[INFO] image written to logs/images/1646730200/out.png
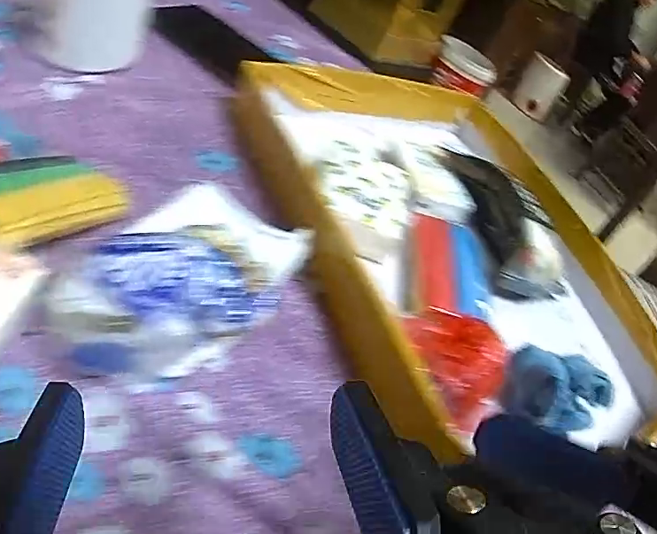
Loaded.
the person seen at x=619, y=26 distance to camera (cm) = 303.6
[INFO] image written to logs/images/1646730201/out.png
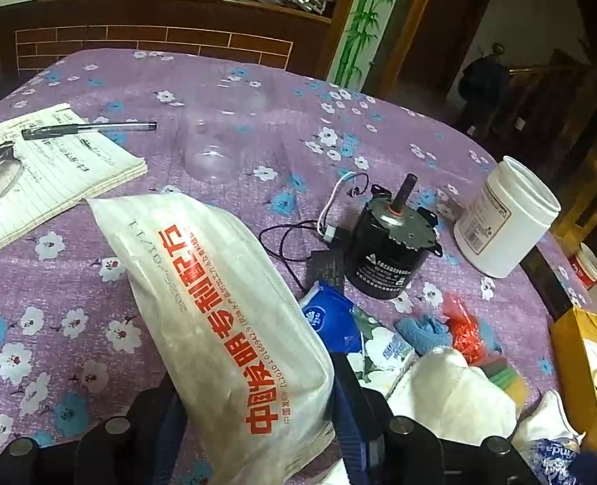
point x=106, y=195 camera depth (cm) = 23.8
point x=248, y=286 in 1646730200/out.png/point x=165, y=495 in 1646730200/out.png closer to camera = point x=165, y=495 in 1646730200/out.png
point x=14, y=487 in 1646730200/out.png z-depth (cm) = 7.1
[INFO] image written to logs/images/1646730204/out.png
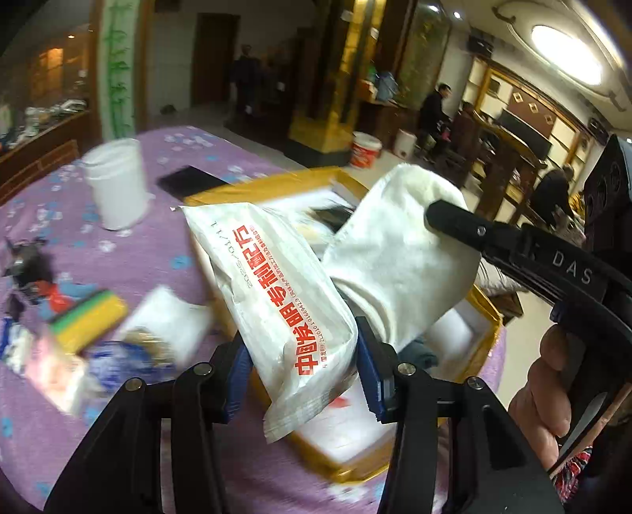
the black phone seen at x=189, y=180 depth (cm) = 36.2
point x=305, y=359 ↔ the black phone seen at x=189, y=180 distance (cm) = 37.3
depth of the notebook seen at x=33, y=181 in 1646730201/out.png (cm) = 21.5
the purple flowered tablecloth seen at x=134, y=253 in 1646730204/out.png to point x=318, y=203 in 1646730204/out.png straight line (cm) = 26.2
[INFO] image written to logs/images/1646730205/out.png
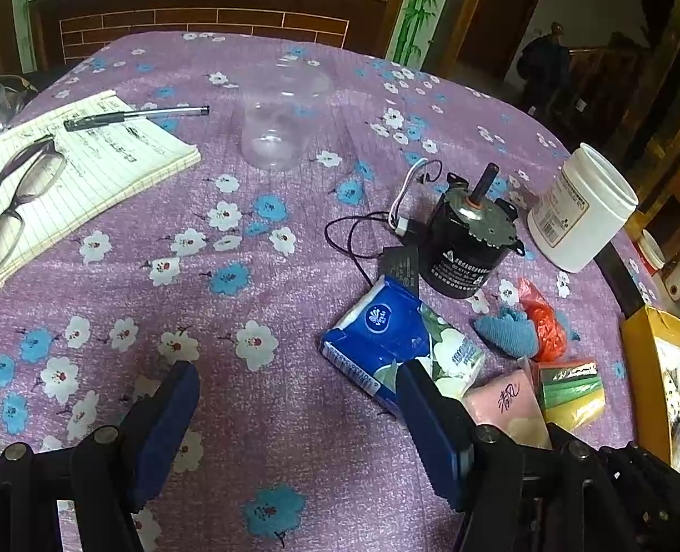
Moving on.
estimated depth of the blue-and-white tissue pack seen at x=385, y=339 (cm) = 16.8
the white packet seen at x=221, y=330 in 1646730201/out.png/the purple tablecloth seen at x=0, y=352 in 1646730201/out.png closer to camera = white packet
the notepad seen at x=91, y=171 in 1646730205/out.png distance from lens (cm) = 20.2
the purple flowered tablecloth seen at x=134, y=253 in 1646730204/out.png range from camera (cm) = 24.4
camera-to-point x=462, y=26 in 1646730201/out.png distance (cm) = 372.1
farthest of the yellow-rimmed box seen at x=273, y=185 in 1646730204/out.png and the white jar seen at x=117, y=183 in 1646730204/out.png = yellow-rimmed box
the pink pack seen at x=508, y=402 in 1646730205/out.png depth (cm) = 16.2
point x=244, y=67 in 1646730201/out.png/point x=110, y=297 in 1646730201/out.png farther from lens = point x=244, y=67 in 1646730201/out.png
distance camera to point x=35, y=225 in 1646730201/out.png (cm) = 19.1
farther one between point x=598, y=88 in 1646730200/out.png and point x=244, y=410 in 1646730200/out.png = point x=598, y=88 in 1646730200/out.png
